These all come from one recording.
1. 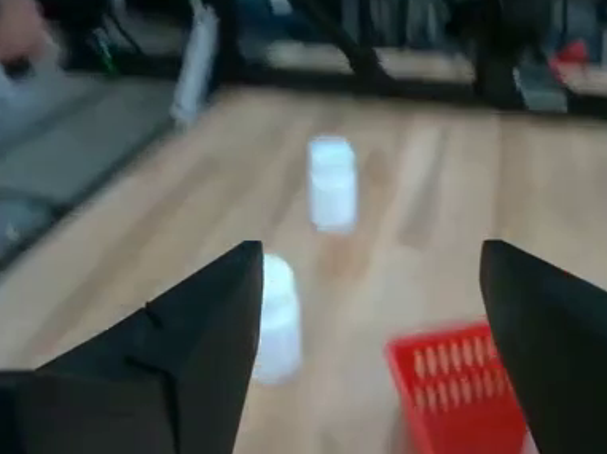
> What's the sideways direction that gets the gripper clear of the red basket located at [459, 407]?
left
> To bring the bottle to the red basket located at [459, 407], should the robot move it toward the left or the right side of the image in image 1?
right
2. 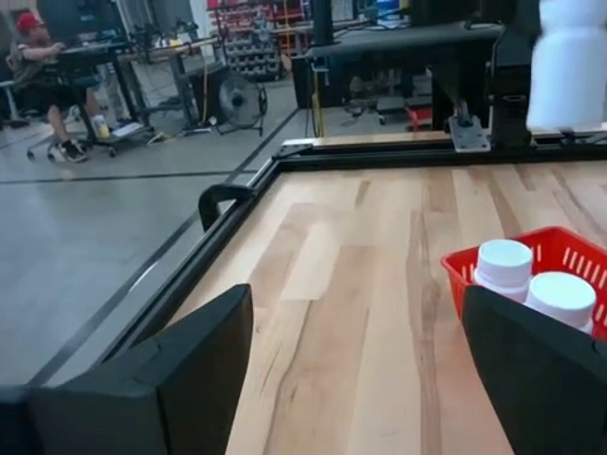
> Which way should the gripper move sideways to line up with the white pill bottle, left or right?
right
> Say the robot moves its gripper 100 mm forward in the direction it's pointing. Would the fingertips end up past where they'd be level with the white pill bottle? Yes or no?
no
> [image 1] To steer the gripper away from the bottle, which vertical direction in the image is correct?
up
